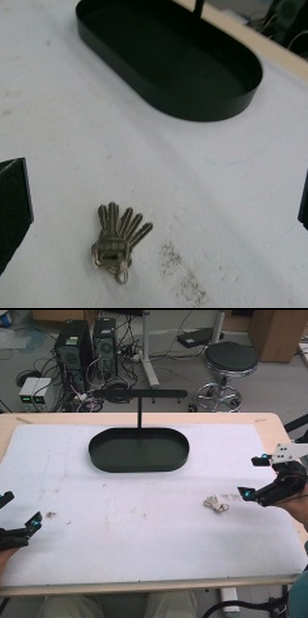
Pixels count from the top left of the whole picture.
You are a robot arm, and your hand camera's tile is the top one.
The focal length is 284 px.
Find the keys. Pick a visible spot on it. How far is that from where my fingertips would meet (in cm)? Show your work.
Where the fingertips would meet: at (156, 178), depth ~ 11.2 cm
Keys: at (118, 238), depth ~ 21.6 cm
Forward = object depth - fingertip depth = 21.6 - 11.2 = 10.4 cm
Right of the fingertips ~ -2.1 cm
Down from the fingertips ~ 5.4 cm
Total distance = sqrt(forward**2 + right**2 + down**2) = sqrt(10.4**2 + (-2.1)**2 + 5.4**2) = 11.9 cm
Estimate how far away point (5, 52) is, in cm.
37.6
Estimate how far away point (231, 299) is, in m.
0.203
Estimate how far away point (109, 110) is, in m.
0.318
